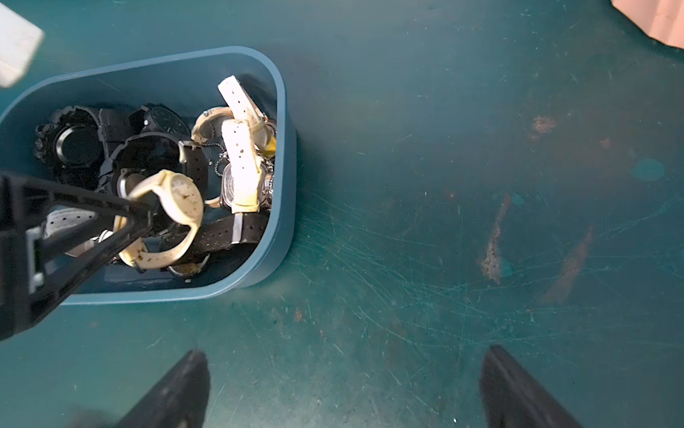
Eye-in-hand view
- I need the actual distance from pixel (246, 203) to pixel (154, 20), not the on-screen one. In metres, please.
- About 0.269 meters.
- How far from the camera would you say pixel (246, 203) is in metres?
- About 0.238 meters.
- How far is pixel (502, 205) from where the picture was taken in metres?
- About 0.246 meters.
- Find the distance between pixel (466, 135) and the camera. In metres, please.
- About 0.264 meters.
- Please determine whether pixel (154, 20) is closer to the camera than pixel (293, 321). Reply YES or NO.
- NO.
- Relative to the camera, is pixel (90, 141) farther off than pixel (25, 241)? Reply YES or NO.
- YES.
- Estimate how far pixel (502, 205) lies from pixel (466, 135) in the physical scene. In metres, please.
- About 0.057 meters.
